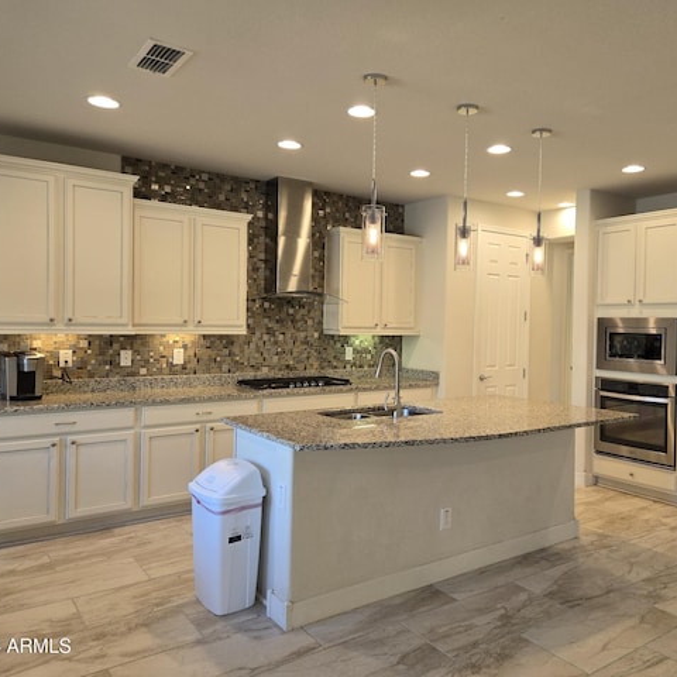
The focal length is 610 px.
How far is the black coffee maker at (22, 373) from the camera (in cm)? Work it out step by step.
Opposite edges: (22, 351), (22, 401)
Real size ≈ 32.4 cm
Apparent size = 401 - 351 = 50 px
Depth = focal length * real size / apparent size = 610 * 32.4 / 50 = 395.3 cm
